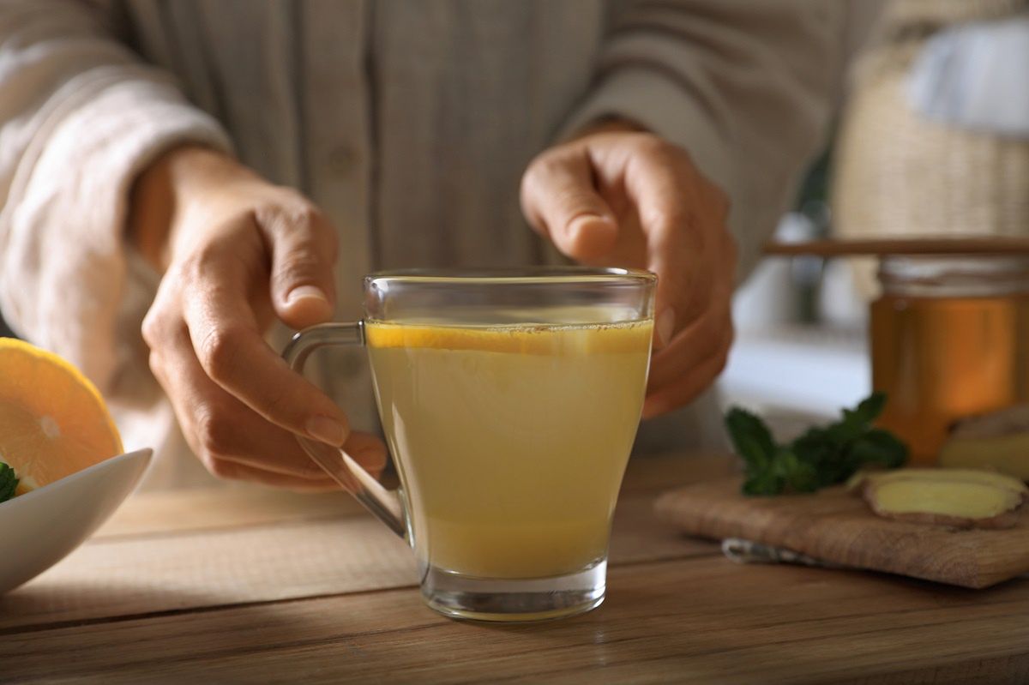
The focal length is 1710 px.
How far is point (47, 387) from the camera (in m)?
0.539
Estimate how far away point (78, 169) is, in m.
0.675
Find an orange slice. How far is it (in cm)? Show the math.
Position in the image: (514, 336)
Opposite edges: (365, 336), (649, 339)
Apparent span = √((649 − 365)² + (339 − 336)²) = 284 px
Physical span ≈ 8.1 cm
Depth = focal length × physical span ÷ apparent span = 1710 × 8.1 ÷ 284 = 48.8 cm
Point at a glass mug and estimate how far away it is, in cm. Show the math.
Position in the image: (499, 428)
Opposite edges: (496, 271), (505, 619)
Apparent span = √((505 − 496)² + (619 − 271)²) = 348 px
Physical span ≈ 10.2 cm
Depth = focal length × physical span ÷ apparent span = 1710 × 10.2 ÷ 348 = 50.1 cm
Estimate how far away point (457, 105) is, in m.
0.801
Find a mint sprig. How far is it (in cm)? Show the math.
Position in the image: (814, 451)
Opposite edges: (742, 457), (902, 442)
Apparent span = √((902 − 742)² + (457 − 442)²) = 161 px
Physical span ≈ 5.8 cm
Depth = focal length × physical span ÷ apparent span = 1710 × 5.8 ÷ 161 = 61.6 cm
